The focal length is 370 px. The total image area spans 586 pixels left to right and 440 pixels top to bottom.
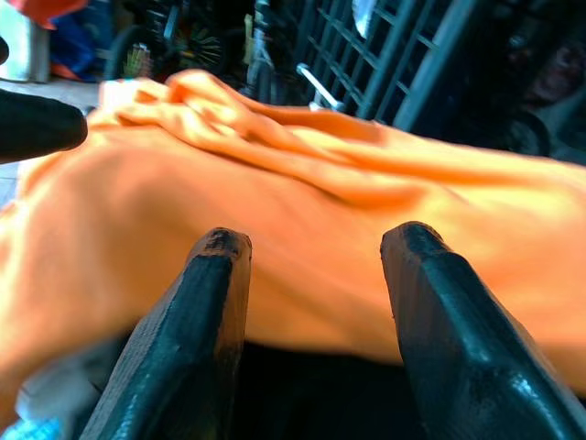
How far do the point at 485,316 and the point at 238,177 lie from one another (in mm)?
175

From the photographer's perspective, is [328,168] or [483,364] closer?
[483,364]

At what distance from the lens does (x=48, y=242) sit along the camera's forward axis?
154mm

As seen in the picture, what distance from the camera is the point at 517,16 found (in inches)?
35.15

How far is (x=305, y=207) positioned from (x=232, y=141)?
0.074 meters

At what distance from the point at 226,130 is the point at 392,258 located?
19.2cm

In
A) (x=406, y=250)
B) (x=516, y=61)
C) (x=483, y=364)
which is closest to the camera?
(x=483, y=364)

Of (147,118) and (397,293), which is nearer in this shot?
(397,293)

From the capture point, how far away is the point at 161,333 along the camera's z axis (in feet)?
0.198

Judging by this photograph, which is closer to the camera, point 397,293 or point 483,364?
point 483,364

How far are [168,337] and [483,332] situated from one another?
50mm

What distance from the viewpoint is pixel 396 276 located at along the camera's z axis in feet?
0.308

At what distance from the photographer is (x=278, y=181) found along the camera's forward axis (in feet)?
0.730

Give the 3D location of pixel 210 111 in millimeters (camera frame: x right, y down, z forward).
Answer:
(-62, -78, 277)

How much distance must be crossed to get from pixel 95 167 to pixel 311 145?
138 millimetres

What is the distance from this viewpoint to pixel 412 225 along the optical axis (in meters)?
0.091

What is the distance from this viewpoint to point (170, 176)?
0.203 metres

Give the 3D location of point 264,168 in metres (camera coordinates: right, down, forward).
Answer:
(-0.018, -0.030, 0.236)

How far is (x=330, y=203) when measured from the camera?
0.216m

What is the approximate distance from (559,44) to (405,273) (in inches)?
44.96

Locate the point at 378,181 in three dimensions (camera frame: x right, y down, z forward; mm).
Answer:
(50, -20, 218)

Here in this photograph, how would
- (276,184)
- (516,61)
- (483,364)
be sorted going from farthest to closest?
(516,61) > (276,184) > (483,364)

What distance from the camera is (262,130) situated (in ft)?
0.867
